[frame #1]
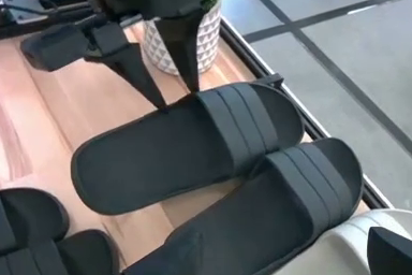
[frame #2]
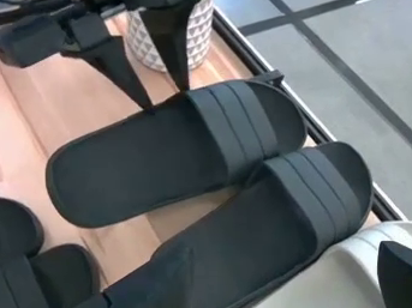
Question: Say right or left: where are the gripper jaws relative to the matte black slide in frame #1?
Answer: left

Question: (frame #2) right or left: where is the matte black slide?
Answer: right

